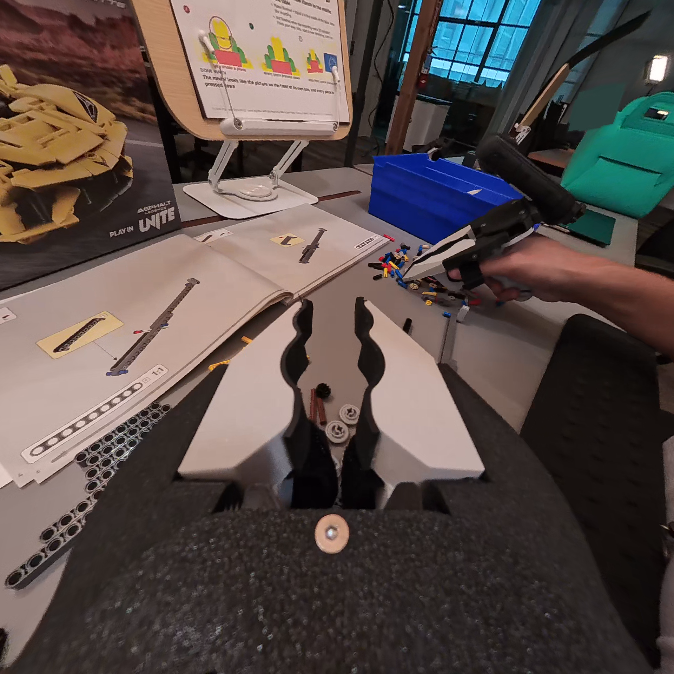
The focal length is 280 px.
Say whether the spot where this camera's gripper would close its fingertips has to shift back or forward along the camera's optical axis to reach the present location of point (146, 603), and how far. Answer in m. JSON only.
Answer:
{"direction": "back", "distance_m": 0.111}

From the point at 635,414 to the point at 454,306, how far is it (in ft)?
0.684

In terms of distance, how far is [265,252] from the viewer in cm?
40.4

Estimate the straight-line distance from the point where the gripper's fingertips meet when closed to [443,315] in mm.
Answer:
261

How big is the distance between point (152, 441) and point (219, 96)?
18.16 inches

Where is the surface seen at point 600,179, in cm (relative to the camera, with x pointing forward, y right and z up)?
(101.2, 94.2, 56.4)

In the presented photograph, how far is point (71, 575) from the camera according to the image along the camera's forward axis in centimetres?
4.8

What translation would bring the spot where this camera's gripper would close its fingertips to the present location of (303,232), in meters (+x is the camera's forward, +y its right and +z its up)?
(0.319, -0.056, 0.160)

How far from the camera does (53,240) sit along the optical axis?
294 mm

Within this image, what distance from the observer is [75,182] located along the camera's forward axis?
29.0 centimetres

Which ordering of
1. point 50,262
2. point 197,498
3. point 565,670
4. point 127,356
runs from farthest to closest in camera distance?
point 50,262
point 127,356
point 197,498
point 565,670

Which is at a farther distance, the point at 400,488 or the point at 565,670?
the point at 400,488

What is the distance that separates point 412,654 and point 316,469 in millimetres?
168

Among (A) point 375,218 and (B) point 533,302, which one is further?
(A) point 375,218

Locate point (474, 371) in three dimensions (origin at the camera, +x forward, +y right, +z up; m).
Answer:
(0.307, 0.150, -0.037)

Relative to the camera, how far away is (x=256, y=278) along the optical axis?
0.331m

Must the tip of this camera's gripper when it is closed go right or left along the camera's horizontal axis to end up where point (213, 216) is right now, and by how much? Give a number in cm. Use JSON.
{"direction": "left", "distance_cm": 20.5}

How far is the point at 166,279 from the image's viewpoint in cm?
31.9

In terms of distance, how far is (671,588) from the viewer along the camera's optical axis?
171mm

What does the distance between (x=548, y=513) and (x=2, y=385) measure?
1.078 ft

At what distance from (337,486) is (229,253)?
32.4cm

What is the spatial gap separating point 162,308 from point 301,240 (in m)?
0.238

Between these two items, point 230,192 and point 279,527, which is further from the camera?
point 230,192

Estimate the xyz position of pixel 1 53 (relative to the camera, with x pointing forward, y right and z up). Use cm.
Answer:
(22.0, -26.1, 22.1)

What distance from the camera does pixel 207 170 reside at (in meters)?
2.355

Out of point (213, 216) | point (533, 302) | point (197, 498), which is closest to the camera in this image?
point (197, 498)

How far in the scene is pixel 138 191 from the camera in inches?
13.66
